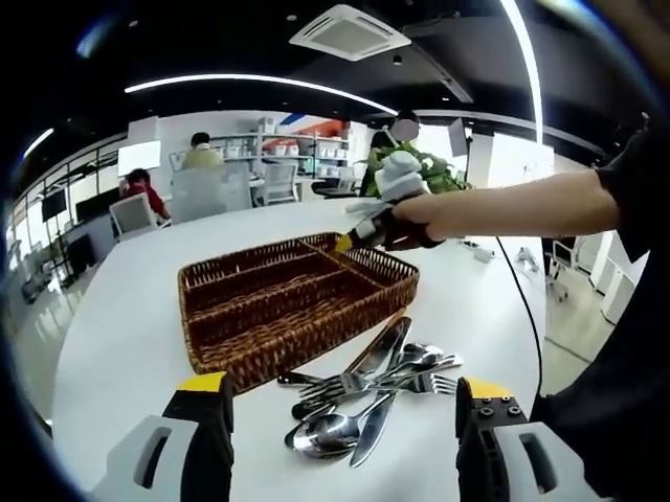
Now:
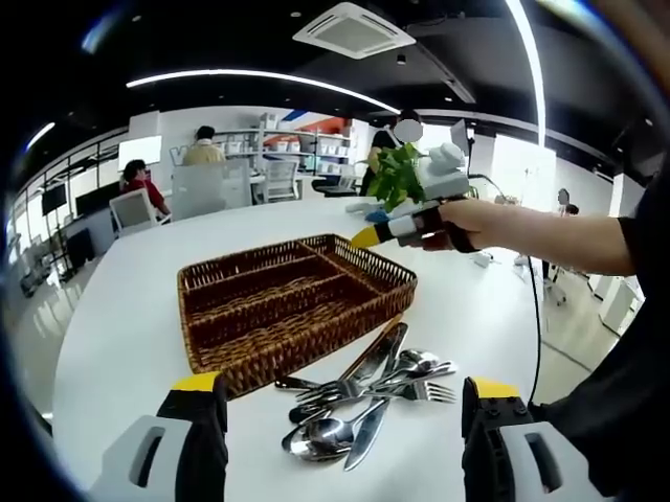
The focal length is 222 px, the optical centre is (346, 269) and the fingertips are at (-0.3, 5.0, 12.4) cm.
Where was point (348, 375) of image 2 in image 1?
[352, 369]
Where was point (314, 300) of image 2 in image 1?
[316, 296]
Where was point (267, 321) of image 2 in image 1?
[269, 318]
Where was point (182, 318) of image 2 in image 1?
[183, 315]
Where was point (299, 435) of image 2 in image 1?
[303, 430]
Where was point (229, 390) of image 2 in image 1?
[233, 388]
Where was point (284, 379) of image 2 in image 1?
[286, 374]
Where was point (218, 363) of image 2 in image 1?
[219, 360]
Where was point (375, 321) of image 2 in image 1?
[378, 315]
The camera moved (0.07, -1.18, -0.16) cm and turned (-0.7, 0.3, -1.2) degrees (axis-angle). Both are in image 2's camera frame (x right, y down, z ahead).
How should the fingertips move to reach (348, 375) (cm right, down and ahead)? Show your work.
In image 1: (352, 369)
Lens distortion: small
Corrected for the turn = (352, 369) rotated by (0.7, -0.3, 1.2) degrees = (349, 366)
Disparity in y = 366 - 375 = -9 px, too small to triangulate
Depth ≈ 23.6 cm
Right of the camera ≈ 0.1 cm
Down from the camera ≈ 12.2 cm
From the fingertips = (right, down, depth) - fingertips = (0.1, 12.2, 23.6) - (-0.3, 5.0, 12.4) = (0.4, 7.2, 11.2) cm
Between the fingers? no
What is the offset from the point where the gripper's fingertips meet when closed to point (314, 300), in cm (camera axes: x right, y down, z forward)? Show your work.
In image 1: (316, 296)
Lens distortion: small
Corrected for the turn = (316, 296) rotated by (0.7, -0.3, 1.2) degrees = (314, 293)
Disparity in y = 293 - 300 = -7 px, too small to triangulate
Depth ≈ 33.1 cm
Right of the camera ≈ -4.9 cm
Down from the camera ≈ 4.7 cm
From the fingertips = (right, down, depth) - fingertips = (-4.9, 4.7, 33.1) - (-0.3, 5.0, 12.4) = (-4.6, -0.3, 20.7) cm
Between the fingers? no
